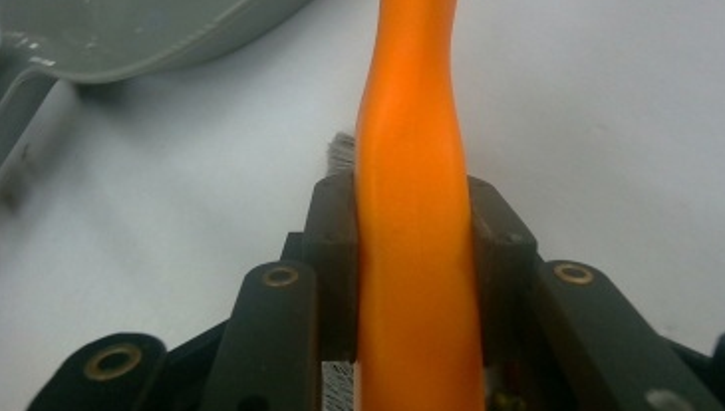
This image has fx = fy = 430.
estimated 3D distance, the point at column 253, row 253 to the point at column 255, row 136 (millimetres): 45
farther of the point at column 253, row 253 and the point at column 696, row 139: point at column 253, row 253
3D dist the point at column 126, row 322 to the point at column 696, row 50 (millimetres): 212
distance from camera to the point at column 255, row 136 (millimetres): 167
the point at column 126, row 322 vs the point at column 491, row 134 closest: point at column 491, row 134
